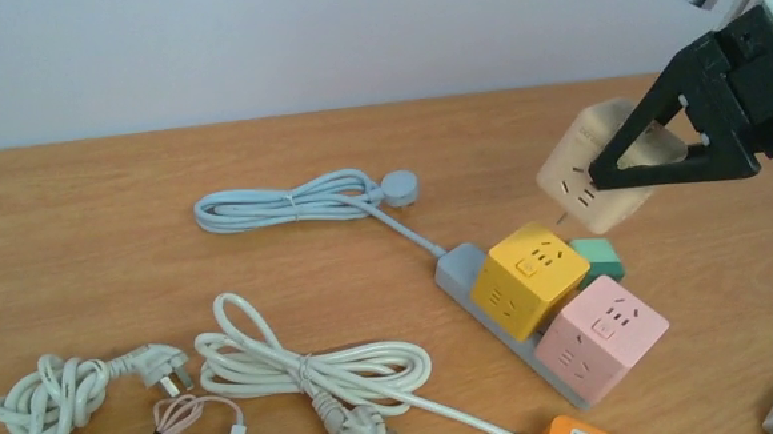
Because of the beige cube plug, which side of the frame is the safe lane, left or right?
(A) right (B) left
=> (B) left
With image rows numbered from the top starting at zero, is the row number of the beige cube plug smaller than that of the pink socket cube @ (605,329)?
(A) yes (B) no
=> (A) yes
Pushed sideways the short way to the frame's border, which border does the beige cube plug hit, right or left?
(A) left (B) right
=> (B) right
If you swept your eyes up from the bottom edge of the picture, which of the beige cube plug or the pink socket cube @ (605,329) would you come to first?
(A) the beige cube plug (B) the pink socket cube
=> (B) the pink socket cube
